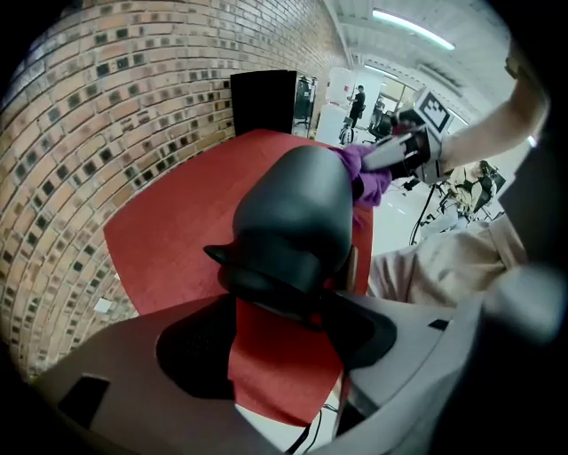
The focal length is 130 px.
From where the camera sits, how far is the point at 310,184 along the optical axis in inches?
3.95

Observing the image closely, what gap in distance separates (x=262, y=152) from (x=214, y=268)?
0.41 m

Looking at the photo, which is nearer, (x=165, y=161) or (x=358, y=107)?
(x=165, y=161)

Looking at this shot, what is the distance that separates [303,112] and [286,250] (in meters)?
0.89

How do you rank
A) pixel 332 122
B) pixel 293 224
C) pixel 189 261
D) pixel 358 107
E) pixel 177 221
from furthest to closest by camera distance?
pixel 358 107 → pixel 332 122 → pixel 177 221 → pixel 189 261 → pixel 293 224

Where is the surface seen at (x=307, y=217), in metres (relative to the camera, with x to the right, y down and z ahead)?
(0.018, -0.004, 0.087)

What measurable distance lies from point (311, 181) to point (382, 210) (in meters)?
2.04

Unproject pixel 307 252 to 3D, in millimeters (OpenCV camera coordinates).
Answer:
(19, 21, 89)

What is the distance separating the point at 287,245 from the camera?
8.5cm

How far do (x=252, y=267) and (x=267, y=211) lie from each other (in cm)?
3.7

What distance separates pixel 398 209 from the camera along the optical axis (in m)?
1.65

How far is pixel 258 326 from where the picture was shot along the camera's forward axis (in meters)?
0.15

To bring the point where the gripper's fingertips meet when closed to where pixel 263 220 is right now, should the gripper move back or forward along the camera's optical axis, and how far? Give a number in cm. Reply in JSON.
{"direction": "back", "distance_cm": 2.2}

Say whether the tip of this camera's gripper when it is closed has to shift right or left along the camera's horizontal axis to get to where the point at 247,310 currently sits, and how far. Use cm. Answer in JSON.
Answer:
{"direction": "left", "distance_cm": 5.2}

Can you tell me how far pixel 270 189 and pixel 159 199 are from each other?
0.35 metres

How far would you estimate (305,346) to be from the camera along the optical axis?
0.14m

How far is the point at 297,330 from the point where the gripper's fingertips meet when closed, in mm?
99

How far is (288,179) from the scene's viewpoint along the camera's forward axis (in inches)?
4.02

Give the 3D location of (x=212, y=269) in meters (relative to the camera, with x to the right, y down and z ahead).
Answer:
(-0.103, 0.073, 0.189)

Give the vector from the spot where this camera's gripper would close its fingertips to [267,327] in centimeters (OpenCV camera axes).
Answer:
(-2.3, 8.5, 3.9)

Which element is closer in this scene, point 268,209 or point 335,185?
point 268,209

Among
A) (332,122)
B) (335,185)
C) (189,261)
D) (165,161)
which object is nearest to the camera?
(335,185)

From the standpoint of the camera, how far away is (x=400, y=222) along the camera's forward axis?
4.873ft

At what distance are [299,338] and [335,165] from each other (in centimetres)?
21.2

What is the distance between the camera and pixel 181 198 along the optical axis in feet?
0.91

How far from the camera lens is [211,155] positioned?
415mm

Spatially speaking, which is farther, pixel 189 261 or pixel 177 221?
pixel 177 221
